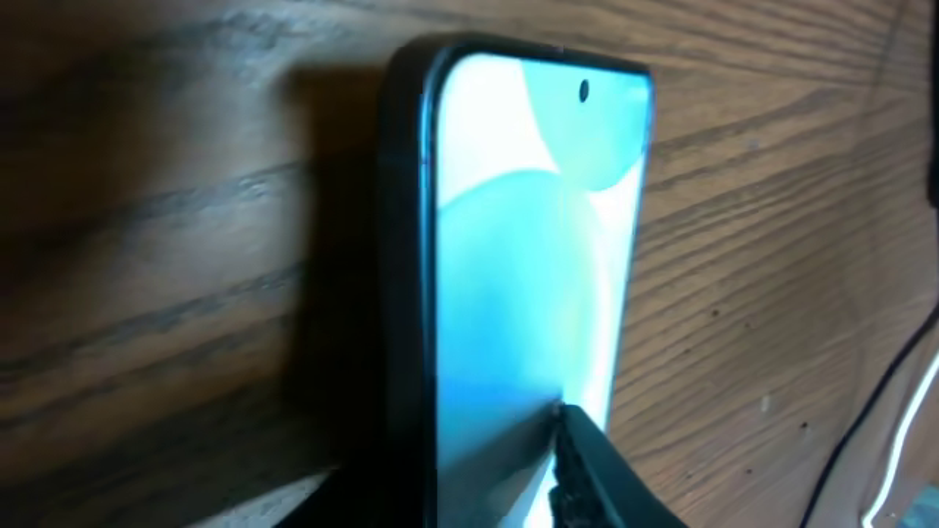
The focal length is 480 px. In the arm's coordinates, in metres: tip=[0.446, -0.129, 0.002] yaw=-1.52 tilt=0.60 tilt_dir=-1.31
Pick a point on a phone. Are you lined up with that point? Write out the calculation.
Phone: pixel (517, 118)
Going straight down, the gripper lands at: (465, 433)
Error right in the image ≈ 0.004 m
Error up in the image ≈ 0.061 m
Image right, in the arm's axes = (cos(yaw), sin(yaw)) = (cos(-1.52), sin(-1.52)) = (0.051, -0.999)
Image up, in the arm's axes = (-sin(yaw), cos(yaw)) = (0.999, 0.051)
Move = error right * image right + error up * image up = 0.004 * (0.051, -0.999) + 0.061 * (0.999, 0.051) = (0.061, -0.001) m
New position = tip + move = (0.446, -0.129) + (0.061, -0.001) = (0.507, -0.130) m
Distance to move = sqrt(0.061^2 + (-0.001)^2) = 0.061 m
Lined up (within 0.02 m)? 0.061 >= 0.02, so no
